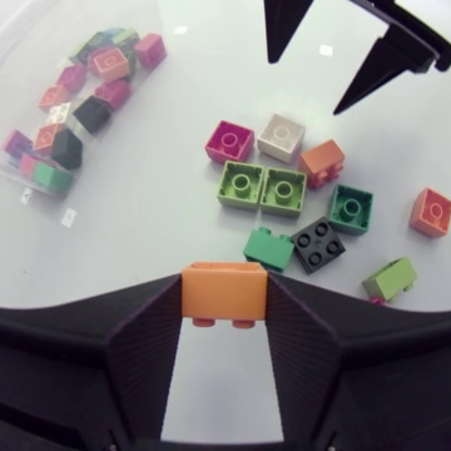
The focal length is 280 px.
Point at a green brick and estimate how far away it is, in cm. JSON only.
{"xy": [286, 182], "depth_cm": 21.6}
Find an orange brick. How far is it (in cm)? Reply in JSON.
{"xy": [430, 218], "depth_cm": 18.9}
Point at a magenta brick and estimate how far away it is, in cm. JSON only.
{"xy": [229, 144], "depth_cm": 24.5}
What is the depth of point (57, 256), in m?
0.249
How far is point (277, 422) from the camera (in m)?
0.172
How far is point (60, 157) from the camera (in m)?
0.240
